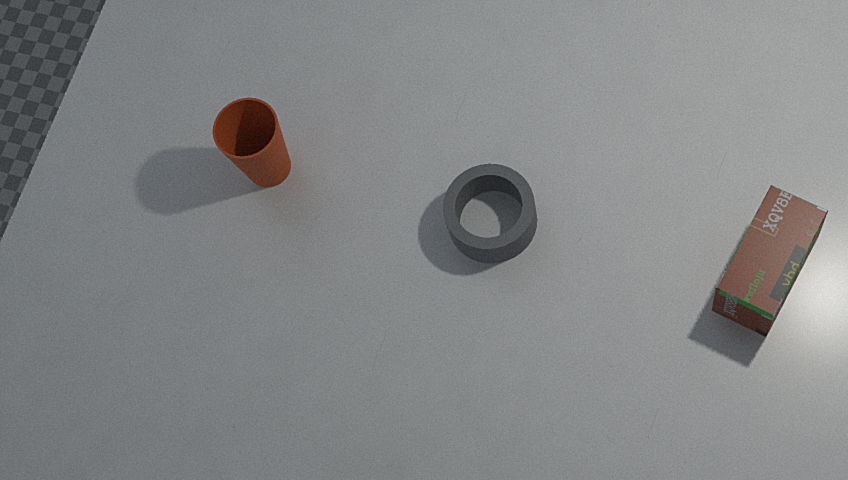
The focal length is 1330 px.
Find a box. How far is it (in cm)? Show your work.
Location: (768, 260)
Edges: (736, 322), (800, 198)
Apparent size = sqrt((800 - 736)^2 + (322 - 198)^2) = 140 px
Physical size: about 14.8 cm
Distance = focal length * physical size / apparent size = 1330 * 14.8 / 140 = 140.6 cm
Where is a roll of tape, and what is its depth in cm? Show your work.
Location: (476, 186)
Edges: (475, 166), (506, 260)
Apparent size = sqrt((506 - 475)^2 + (260 - 166)^2) = 99 px
Physical size: about 11.2 cm
Distance = focal length * physical size / apparent size = 1330 * 11.2 / 99 = 150.5 cm
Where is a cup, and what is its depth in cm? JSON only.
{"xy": [251, 135], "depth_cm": 158.2}
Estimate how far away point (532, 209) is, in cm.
148.9
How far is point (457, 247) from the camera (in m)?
1.531
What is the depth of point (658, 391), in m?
1.446
